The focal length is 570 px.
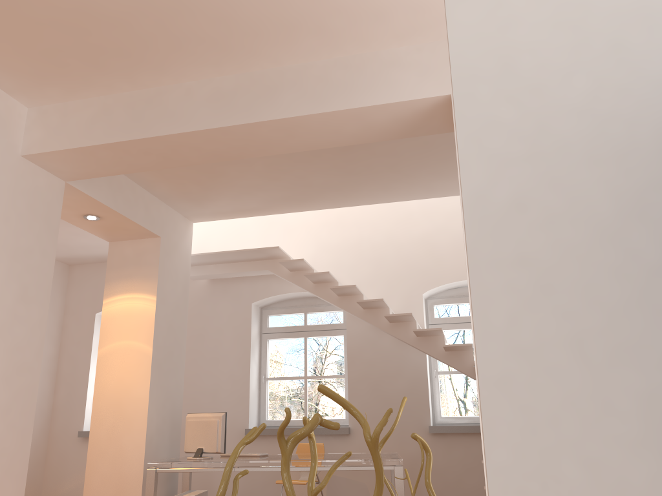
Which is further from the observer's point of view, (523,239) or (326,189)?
(326,189)

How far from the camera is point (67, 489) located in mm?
7645

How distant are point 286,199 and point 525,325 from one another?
5605mm

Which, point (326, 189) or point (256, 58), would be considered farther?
point (326, 189)

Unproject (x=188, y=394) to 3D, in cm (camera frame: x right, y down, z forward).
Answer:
(-189, 195, 761)

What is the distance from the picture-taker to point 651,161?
75cm

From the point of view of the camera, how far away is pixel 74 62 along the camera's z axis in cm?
384

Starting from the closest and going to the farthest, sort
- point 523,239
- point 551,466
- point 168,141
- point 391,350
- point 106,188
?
point 551,466
point 523,239
point 168,141
point 106,188
point 391,350

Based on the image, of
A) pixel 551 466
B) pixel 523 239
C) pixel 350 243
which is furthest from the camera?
pixel 350 243

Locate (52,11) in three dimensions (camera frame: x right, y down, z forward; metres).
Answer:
(-1.64, -1.39, 3.37)

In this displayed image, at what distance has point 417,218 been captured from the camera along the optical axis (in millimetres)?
7533

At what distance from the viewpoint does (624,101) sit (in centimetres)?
78

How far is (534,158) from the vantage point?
0.79 metres

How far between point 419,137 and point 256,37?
1840 millimetres

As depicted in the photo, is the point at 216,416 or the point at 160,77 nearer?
the point at 160,77

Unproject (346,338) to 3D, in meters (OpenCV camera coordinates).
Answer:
(0.20, 1.15, 7.31)

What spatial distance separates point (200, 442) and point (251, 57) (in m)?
3.62

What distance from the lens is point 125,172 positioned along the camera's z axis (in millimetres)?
4568

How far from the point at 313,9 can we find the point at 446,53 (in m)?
0.90

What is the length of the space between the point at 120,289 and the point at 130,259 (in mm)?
334

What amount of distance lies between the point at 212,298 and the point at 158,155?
3.91 m

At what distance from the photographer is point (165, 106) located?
407 cm

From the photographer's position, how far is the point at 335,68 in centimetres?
382
